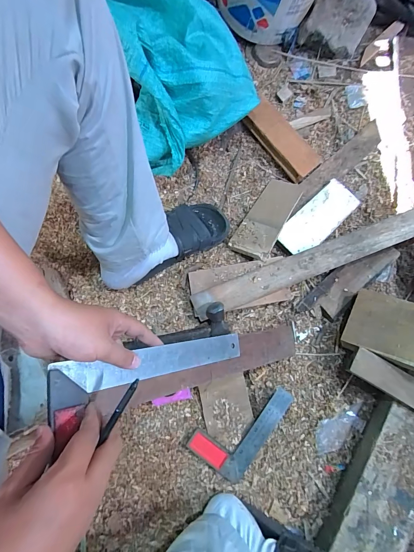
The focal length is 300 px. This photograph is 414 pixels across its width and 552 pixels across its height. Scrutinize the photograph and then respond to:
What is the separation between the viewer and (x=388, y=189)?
0.764 meters

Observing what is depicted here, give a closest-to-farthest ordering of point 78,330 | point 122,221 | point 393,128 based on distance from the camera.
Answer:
point 78,330 → point 122,221 → point 393,128

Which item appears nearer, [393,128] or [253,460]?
[253,460]

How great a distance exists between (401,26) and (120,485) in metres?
1.335

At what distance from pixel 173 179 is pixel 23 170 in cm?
45.0

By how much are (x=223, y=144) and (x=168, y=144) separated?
0.188 meters

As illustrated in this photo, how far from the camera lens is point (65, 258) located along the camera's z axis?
70.7 cm

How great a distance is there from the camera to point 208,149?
29.81 inches

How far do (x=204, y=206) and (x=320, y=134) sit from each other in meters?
0.368

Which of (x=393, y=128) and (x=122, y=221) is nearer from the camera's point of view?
(x=122, y=221)

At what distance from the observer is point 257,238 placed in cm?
67.6

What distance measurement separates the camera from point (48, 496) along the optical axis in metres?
0.241

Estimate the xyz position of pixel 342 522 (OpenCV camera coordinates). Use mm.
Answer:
(235, 429, 526)

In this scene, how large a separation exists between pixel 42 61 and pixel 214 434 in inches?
24.76

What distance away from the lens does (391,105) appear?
2.640ft

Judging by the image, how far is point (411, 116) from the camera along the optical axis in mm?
808

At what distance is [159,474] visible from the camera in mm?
601

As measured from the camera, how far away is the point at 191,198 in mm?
737

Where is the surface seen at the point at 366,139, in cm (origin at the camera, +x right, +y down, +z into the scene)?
(41.0, -34.9, 77.7)

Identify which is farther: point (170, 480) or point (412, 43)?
point (412, 43)

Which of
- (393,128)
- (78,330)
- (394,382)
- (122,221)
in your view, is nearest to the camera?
(78,330)

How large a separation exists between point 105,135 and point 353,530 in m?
0.744

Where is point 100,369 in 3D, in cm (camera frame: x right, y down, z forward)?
(-12.6, 11.1, 35.9)
